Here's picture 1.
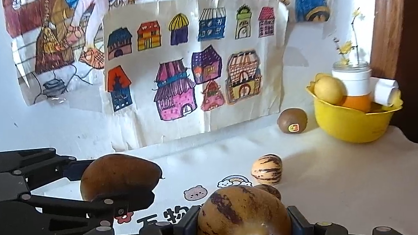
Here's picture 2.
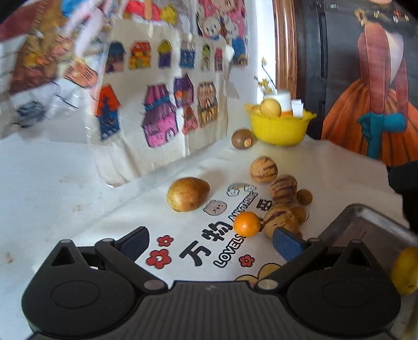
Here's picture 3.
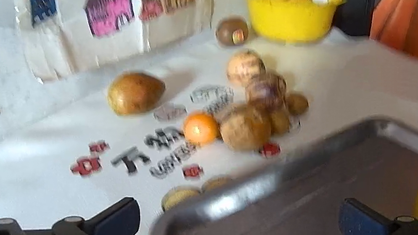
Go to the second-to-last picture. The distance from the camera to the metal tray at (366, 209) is ten inches.
